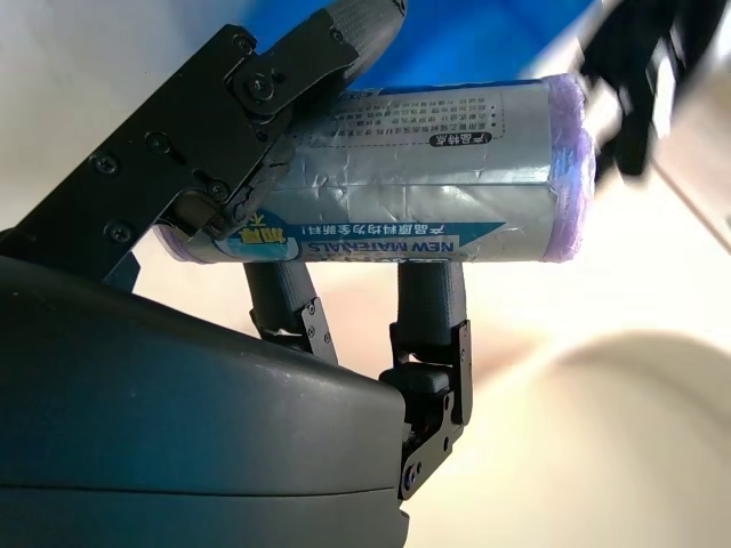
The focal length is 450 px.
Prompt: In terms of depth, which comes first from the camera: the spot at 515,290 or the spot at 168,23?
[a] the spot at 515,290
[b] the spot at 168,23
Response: b

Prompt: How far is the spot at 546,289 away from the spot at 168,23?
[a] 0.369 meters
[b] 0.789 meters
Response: b

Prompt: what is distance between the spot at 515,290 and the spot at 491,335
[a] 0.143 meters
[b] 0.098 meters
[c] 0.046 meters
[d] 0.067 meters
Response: b

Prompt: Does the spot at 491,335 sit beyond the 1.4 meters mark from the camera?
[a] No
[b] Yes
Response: a

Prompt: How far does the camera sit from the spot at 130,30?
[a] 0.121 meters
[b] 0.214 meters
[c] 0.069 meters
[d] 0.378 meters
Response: b

